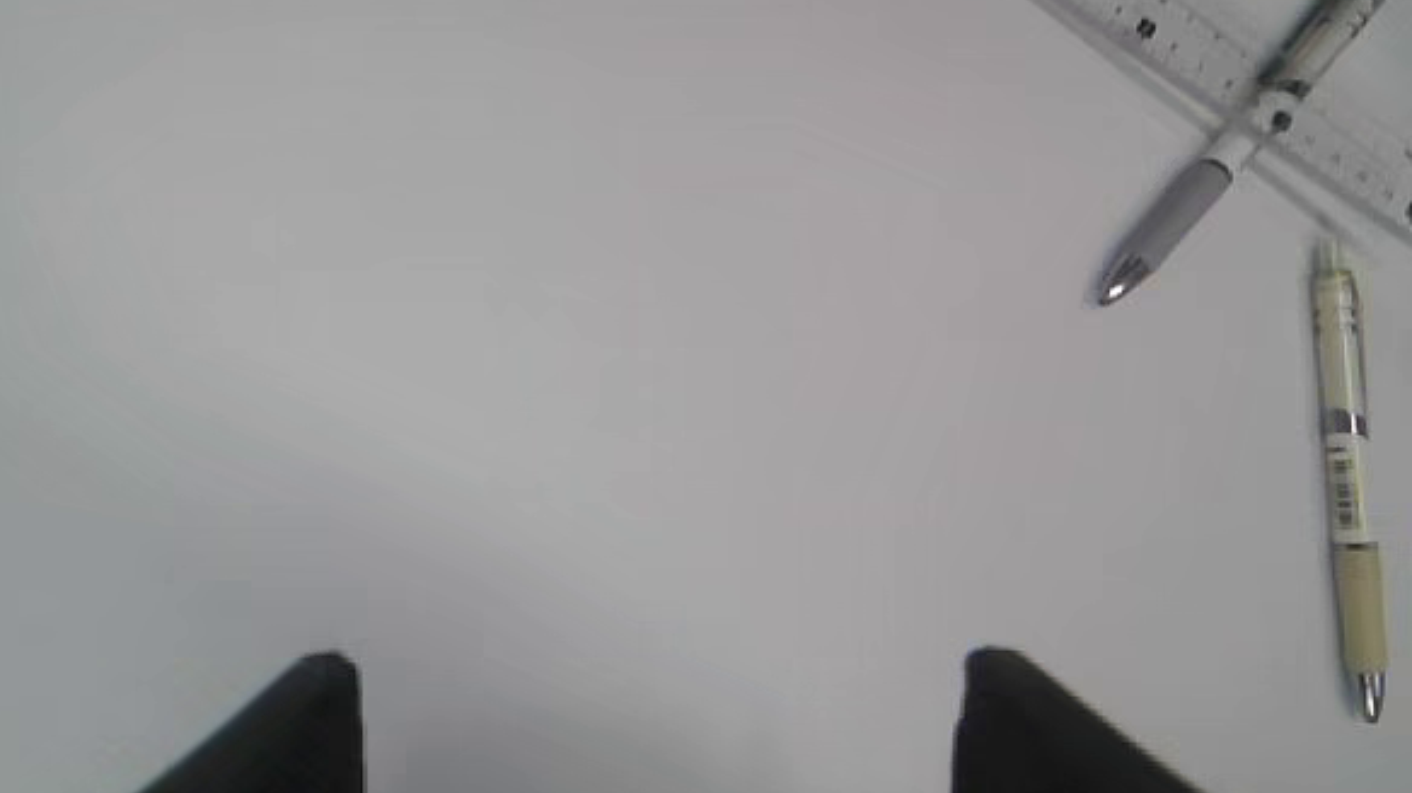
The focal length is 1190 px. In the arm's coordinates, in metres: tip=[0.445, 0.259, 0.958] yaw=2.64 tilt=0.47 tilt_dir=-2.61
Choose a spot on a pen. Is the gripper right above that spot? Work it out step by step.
Pen: at (1340, 313)
Going straight down, the gripper lands at: (467, 570)
Offset right in the picture ≈ 0.255 m
Offset up in the picture ≈ 0.072 m
Picture right, in the arm's axes = (cos(yaw), sin(yaw)) = (cos(2.64), sin(2.64)) = (-0.877, 0.481)
Picture up, in the arm's axes = (-sin(yaw), cos(yaw)) = (-0.481, -0.877)
Move = offset right × picture right + offset up × picture up = 0.255 × (-0.877, 0.481) + 0.072 × (-0.481, -0.877) = (-0.258, 0.060) m
Goal = tip + move = (0.445, 0.259) + (-0.258, 0.060) = (0.187, 0.319) m
Distance to move = √((-0.258)² + 0.060²) = 0.265 m
Lined up (within 0.02 m)? 0.265 ≥ 0.02, so no
